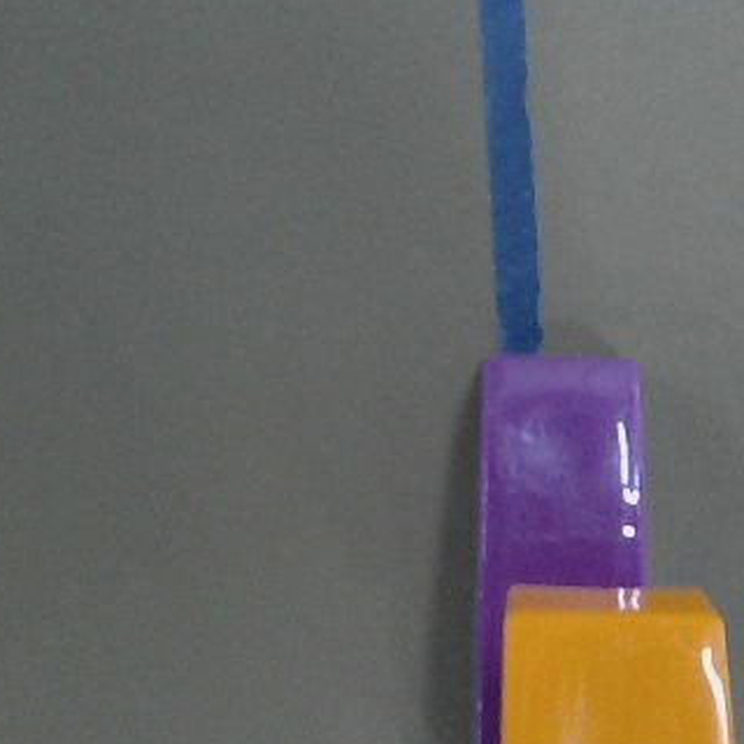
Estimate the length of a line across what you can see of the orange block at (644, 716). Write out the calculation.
Real span ~ 3.5 cm
Opposite edges: (503, 716), (731, 716)
Span in the image = 731 - 503 = 228 px
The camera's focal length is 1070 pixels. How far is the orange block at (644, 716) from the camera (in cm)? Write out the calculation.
Distance from the camera = focal length * real span / span in the image = 1070 * 3.5 / 228 = 16.4 cm
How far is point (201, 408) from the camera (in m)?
0.226
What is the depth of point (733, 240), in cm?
23.2
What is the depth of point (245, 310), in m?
0.228
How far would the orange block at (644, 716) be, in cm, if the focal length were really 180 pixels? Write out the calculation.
Distance from the camera = focal length * real span / span in the image = 180 * 3.5 / 228 = 2.8 cm
